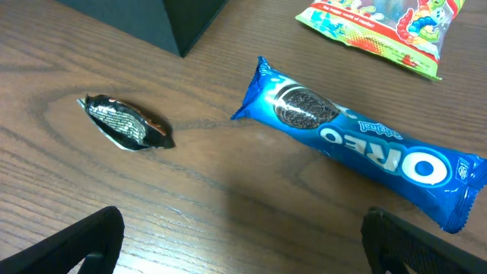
**Question:** Would you mind estimating how wide the small dark wrapper at (127,128) is (mm)? A rough figure will do.
**Answer:** 33 mm

**Question:** Which is the far one, the small dark wrapper at (127,128) or the blue Oreo pack?
**Answer:** the small dark wrapper

